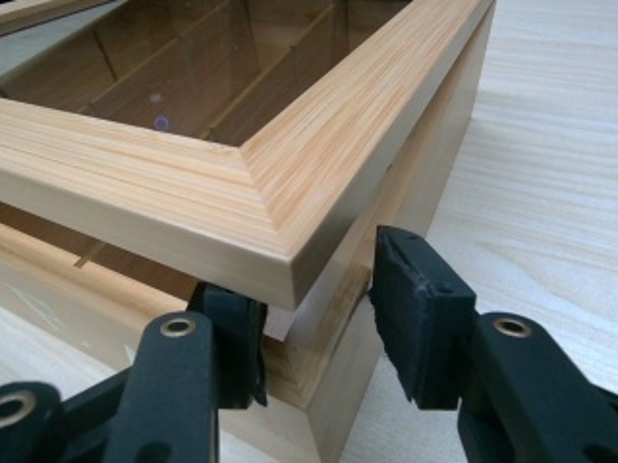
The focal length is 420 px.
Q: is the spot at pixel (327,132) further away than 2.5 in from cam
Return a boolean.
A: true
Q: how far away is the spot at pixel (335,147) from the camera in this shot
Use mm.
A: 84 mm
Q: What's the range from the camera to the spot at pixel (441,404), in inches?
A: 3.1 in
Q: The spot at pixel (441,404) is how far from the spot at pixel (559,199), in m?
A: 0.180 m
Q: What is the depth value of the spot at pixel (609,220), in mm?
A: 208 mm
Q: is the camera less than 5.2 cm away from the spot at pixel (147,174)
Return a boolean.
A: false
